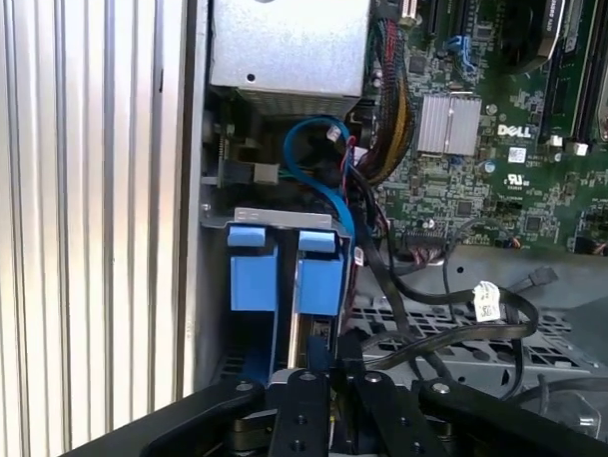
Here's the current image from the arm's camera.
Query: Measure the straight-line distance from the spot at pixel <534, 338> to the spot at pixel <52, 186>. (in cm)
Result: 41.1 centimetres
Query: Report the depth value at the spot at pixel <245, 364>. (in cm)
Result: 26.7 centimetres
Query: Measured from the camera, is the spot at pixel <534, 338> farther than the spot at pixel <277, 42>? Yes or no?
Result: yes
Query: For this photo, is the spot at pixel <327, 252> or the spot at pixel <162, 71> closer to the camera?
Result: the spot at pixel <327, 252>
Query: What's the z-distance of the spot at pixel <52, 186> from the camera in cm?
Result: 33.3 centimetres
